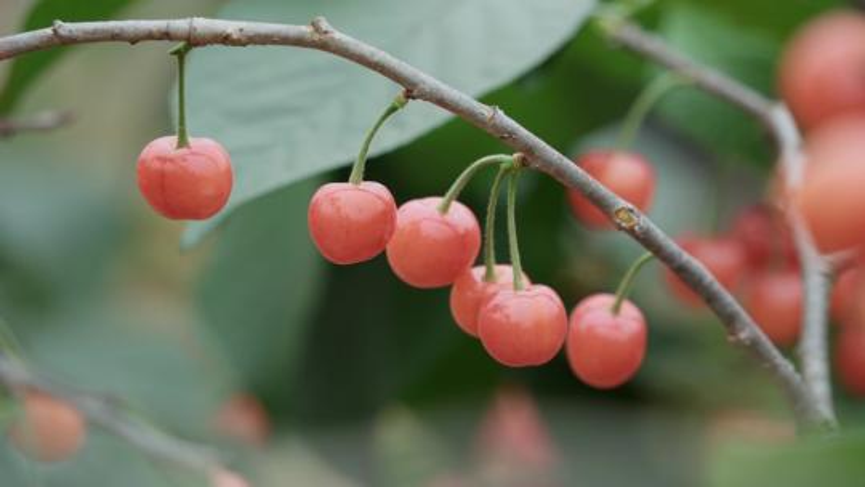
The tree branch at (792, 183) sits 0.31 meters from the camera.
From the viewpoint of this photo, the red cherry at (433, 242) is 0.26 meters away.
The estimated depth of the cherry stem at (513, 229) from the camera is 0.25 meters.
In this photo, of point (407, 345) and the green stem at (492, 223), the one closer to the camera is the green stem at (492, 223).
